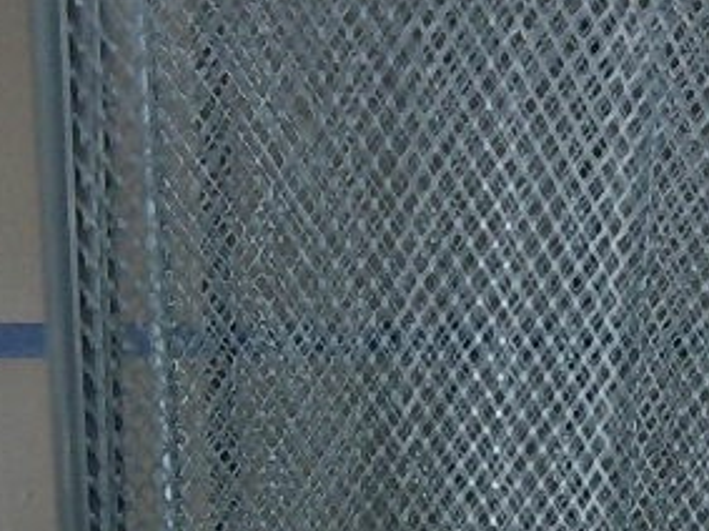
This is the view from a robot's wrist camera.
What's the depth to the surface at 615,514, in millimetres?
roughly 309 mm

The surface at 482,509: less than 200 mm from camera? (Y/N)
N

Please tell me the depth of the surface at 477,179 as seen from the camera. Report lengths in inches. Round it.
roughly 12 in

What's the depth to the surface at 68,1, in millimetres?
roughly 172 mm

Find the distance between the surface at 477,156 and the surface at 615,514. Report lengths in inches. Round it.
roughly 4 in

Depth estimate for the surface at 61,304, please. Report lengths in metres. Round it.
roughly 0.18 m

